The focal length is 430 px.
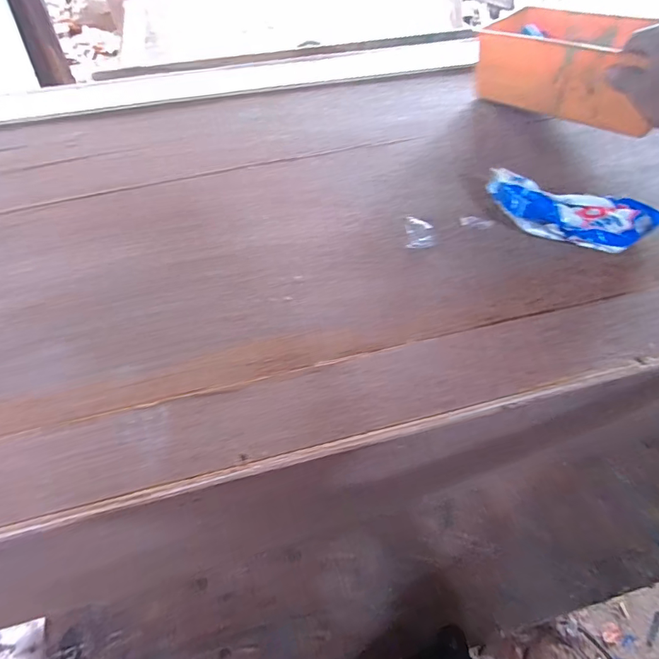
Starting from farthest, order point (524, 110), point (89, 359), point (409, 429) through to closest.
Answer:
point (524, 110) → point (89, 359) → point (409, 429)

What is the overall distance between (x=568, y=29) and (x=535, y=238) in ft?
1.112

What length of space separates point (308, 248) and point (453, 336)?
0.170 m

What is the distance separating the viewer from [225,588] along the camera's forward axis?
2.335 feet

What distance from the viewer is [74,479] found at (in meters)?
0.331

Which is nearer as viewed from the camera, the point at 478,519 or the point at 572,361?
the point at 572,361

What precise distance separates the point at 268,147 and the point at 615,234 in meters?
0.404

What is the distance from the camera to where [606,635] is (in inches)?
52.50

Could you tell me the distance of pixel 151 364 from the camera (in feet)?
1.241

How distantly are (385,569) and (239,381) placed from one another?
0.514m

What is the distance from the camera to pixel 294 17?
1.916 m

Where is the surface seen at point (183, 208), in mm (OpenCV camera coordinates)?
(-157, -134, 476)

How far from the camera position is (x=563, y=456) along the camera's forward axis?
2.474ft

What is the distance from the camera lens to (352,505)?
74.4cm

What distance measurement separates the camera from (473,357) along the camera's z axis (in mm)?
362

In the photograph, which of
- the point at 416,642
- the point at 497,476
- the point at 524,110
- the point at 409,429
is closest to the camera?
the point at 409,429

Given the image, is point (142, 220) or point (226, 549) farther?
point (226, 549)

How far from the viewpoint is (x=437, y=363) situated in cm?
35.9

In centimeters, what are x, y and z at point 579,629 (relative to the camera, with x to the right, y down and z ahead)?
(79.3, 94.4, 134.8)

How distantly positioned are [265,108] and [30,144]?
0.942ft

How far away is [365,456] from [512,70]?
2.066 ft

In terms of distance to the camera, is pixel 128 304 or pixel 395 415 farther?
pixel 128 304

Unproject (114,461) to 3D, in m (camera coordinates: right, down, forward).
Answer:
(-0.155, 0.095, 0.336)
